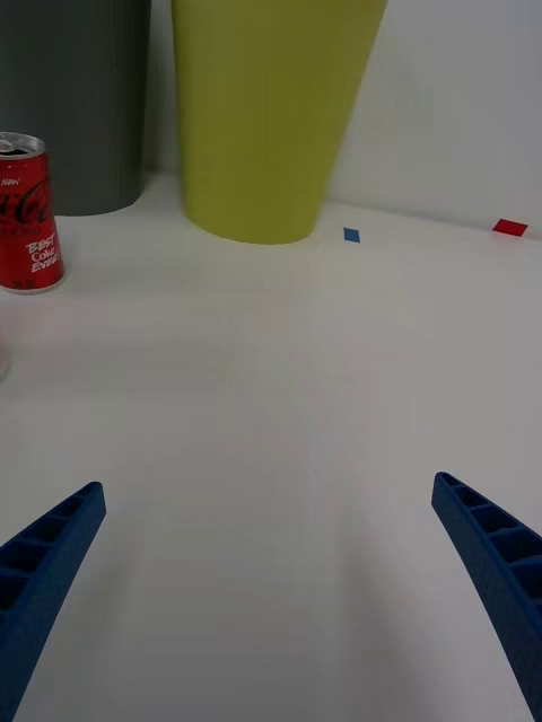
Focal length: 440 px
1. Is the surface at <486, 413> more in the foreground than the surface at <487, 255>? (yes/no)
yes
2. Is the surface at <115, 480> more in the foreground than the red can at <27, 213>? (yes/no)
yes
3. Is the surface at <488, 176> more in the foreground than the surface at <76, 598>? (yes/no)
no
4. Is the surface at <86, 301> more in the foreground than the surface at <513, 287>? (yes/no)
yes
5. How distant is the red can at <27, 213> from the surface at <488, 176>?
55.3 centimeters
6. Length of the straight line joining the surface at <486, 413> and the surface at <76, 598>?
28.5 centimeters
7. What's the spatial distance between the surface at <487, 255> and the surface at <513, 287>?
7.9 centimeters
